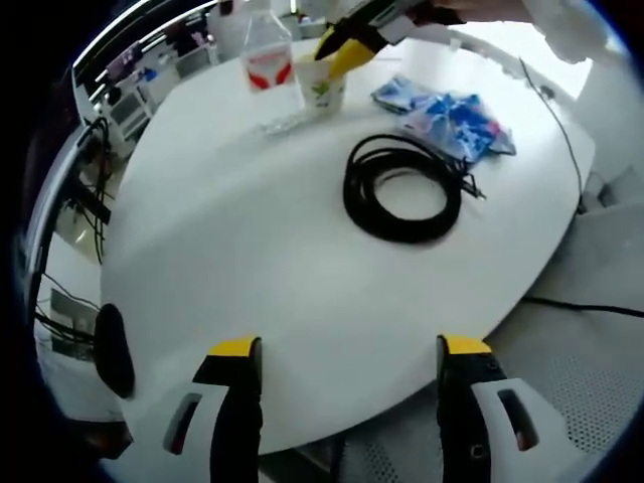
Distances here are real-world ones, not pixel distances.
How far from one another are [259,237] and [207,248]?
0.05m

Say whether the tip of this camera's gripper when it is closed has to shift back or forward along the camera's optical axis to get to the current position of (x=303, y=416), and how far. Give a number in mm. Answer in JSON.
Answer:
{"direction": "back", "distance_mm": 19}

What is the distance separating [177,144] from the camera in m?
0.24

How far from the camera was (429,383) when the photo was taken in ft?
0.37

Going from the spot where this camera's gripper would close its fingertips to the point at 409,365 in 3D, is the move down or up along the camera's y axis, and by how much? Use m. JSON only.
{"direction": "down", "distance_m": 0.027}

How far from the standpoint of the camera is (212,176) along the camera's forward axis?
19.9cm

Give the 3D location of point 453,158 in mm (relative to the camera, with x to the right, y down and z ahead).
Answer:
(118, -95, 192)

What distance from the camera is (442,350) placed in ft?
0.31

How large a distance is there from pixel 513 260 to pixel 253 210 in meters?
0.24

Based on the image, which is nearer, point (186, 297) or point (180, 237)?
point (186, 297)

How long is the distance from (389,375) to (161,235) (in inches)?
9.75

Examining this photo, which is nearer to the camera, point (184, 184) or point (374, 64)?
point (184, 184)

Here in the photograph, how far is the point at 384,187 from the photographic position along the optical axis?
7.19 inches

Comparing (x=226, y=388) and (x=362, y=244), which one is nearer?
(x=226, y=388)

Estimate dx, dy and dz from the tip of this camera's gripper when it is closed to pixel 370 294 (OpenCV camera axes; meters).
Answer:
(0.022, -0.019, 0.018)

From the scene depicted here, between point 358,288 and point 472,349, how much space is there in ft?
0.28

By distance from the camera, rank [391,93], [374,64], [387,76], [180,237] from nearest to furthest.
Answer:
[180,237] < [391,93] < [387,76] < [374,64]

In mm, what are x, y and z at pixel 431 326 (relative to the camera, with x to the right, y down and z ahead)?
(61, 54, 131)

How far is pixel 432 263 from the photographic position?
0.497 feet

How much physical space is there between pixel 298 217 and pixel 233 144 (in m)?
0.16

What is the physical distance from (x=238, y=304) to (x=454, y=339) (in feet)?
0.47

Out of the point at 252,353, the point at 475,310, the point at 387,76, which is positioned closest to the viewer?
the point at 252,353

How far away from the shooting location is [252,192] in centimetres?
18.4

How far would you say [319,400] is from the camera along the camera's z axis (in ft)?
0.36

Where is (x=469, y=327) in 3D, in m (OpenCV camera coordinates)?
(0.092, 0.058, 0.128)

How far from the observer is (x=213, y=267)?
0.15 meters

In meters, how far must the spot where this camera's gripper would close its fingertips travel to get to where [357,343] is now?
0.02
